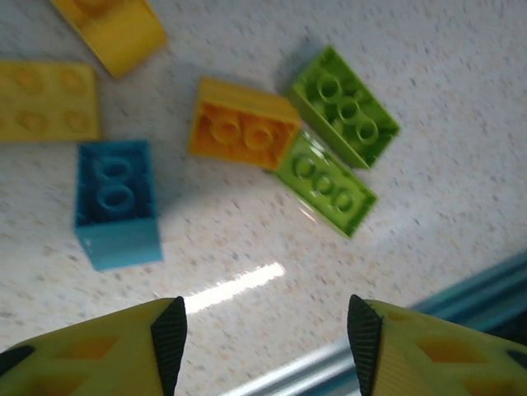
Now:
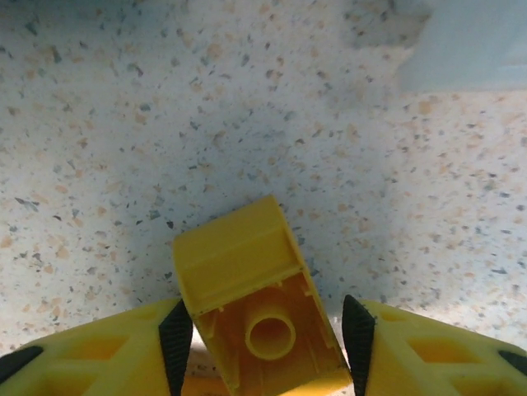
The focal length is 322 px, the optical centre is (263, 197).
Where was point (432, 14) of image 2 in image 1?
out of view
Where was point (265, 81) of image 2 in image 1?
out of view
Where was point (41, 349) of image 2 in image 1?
on the gripper
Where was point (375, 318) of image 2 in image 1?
on the gripper
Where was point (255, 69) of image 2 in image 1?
out of view
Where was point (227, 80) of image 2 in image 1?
out of view
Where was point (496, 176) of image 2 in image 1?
out of view
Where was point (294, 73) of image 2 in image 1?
out of view
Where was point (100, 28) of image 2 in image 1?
out of view
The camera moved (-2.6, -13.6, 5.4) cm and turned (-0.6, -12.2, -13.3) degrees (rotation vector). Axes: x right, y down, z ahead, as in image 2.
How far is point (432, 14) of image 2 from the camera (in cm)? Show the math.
Match in image 1: out of view, so can't triangulate
Depth ~ 9.4 cm
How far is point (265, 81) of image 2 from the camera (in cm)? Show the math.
Match in image 1: out of view, so can't triangulate
Depth ~ 9.4 cm
